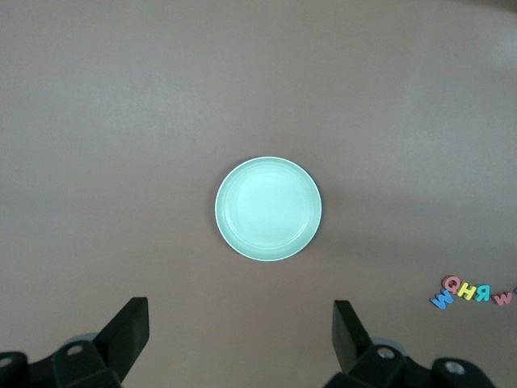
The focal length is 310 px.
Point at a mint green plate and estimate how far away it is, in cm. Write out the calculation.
Pixel: (268, 208)
Edges: (230, 246), (305, 171)
Span in the image = √((305 - 230)² + (246 - 171)²) = 106 px
Actual span ≈ 20.0 cm
Distance = focal length · actual span / span in the image = 310 · 20.0 / 106 = 58.5 cm
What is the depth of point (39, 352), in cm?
65.2
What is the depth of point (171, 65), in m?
0.571
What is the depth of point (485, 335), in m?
0.667
